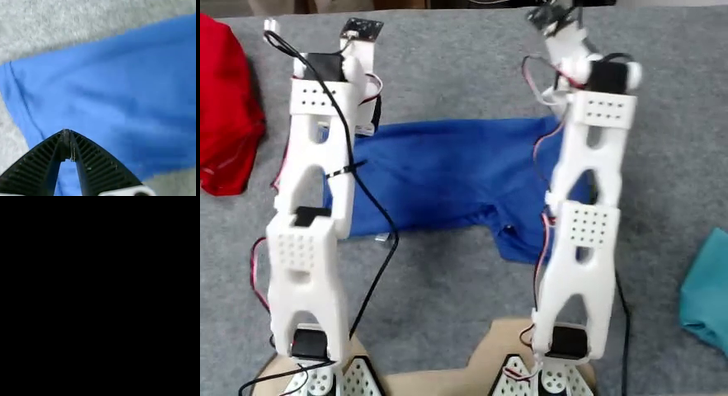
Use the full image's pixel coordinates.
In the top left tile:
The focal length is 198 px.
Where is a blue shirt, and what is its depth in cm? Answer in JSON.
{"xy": [139, 100], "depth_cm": 19.7}
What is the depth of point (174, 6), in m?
0.178
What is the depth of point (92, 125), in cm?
20.5
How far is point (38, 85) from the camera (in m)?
0.196
